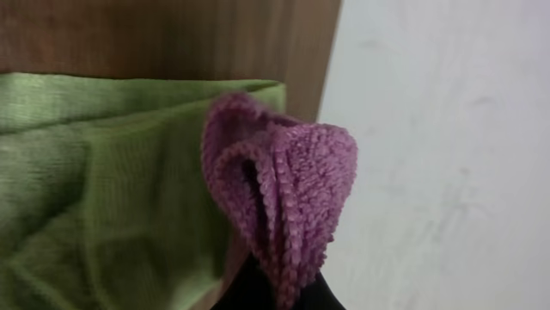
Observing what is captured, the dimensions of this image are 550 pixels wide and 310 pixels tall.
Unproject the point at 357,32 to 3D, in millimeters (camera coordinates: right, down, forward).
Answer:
(80, -124, 280)

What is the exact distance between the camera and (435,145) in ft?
0.867

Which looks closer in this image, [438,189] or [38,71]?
[38,71]

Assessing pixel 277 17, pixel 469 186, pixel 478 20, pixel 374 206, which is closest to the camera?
pixel 277 17

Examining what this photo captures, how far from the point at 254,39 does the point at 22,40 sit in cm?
12.0

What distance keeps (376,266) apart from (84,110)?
1.039 ft

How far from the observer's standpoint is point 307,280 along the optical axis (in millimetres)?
66

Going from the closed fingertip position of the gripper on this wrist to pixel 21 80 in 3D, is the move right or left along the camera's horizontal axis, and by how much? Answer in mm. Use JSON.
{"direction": "left", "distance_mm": 86}

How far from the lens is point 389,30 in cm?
26.5

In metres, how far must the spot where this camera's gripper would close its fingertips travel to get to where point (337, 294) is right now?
0.303

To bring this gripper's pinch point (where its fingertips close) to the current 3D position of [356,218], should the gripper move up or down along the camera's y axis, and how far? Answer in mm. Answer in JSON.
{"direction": "down", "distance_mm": 38}

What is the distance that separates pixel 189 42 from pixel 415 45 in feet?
0.693

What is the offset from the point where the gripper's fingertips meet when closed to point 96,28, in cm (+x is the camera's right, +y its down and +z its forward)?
(-7.1, -8.4, 1.5)

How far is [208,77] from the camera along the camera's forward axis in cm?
16.2

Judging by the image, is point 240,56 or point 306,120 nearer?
point 240,56

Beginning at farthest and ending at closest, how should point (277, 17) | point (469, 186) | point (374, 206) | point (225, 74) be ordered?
point (374, 206), point (469, 186), point (277, 17), point (225, 74)

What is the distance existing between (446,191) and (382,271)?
117 millimetres

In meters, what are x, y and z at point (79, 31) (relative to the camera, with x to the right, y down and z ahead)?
(-0.076, -0.047, 0.105)

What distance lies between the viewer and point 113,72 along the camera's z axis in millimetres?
120

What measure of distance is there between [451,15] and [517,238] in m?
0.204

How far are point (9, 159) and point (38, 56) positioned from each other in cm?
3.9

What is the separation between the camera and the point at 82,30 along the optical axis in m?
0.106

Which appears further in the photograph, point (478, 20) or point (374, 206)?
point (374, 206)

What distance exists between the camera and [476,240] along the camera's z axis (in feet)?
0.858

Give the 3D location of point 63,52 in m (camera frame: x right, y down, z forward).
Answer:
(-0.081, -0.039, 0.104)

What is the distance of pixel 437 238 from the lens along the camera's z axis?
27.9 cm

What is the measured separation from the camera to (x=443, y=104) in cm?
25.5
